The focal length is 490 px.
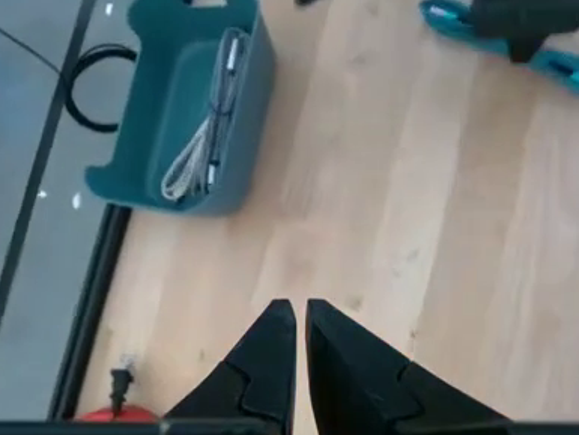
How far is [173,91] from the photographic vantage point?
506mm

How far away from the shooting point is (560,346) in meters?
0.35

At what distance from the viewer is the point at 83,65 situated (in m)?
1.37

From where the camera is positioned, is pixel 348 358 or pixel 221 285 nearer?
pixel 348 358

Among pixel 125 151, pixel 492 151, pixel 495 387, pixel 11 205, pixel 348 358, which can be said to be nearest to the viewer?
pixel 348 358

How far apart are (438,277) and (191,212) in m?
0.20

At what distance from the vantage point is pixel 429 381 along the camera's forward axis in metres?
0.07

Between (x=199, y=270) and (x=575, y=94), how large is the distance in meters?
0.34

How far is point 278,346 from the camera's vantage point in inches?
3.14

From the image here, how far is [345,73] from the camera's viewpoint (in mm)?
453

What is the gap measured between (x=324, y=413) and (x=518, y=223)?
33.7cm

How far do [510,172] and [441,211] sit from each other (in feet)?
0.19

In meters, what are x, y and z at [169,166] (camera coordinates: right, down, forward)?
(-0.124, -0.052, 0.492)

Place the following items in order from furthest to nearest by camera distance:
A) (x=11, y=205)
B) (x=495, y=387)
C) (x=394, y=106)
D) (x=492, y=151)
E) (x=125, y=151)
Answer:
1. (x=11, y=205)
2. (x=125, y=151)
3. (x=394, y=106)
4. (x=492, y=151)
5. (x=495, y=387)

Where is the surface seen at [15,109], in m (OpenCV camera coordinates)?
(-1.070, -0.424, 1.822)

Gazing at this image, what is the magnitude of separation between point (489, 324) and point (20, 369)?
5.486ft

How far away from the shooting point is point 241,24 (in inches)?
18.06

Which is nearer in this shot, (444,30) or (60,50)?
(444,30)

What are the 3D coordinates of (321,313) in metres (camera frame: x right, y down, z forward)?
(0.006, 0.019, 0.098)

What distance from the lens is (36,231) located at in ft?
5.45

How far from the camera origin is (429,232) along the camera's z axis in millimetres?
400

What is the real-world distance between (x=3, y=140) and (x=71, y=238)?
568 mm

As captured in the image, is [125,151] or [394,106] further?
[125,151]
